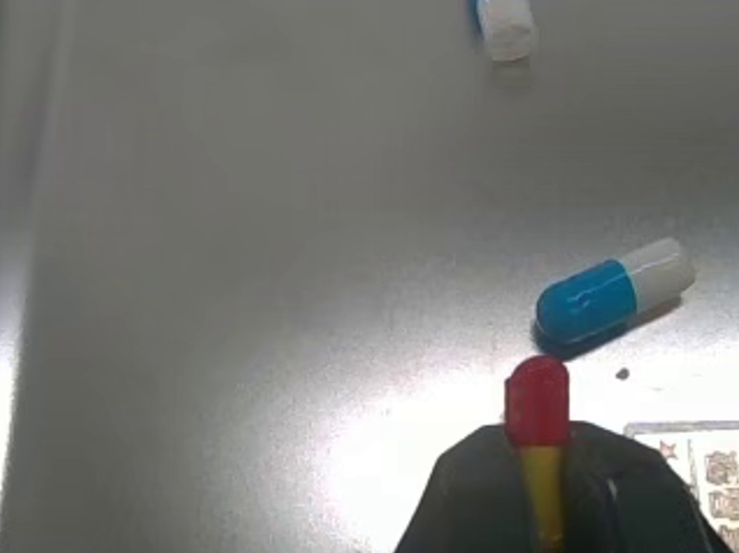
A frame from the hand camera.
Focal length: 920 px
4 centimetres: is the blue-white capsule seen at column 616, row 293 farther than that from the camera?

Yes.

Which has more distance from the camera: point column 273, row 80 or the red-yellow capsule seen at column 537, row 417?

point column 273, row 80

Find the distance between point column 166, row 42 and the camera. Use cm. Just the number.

14.0

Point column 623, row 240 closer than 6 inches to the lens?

Yes.

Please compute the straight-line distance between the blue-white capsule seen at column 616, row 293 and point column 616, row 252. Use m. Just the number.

0.015

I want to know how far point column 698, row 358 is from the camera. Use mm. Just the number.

108

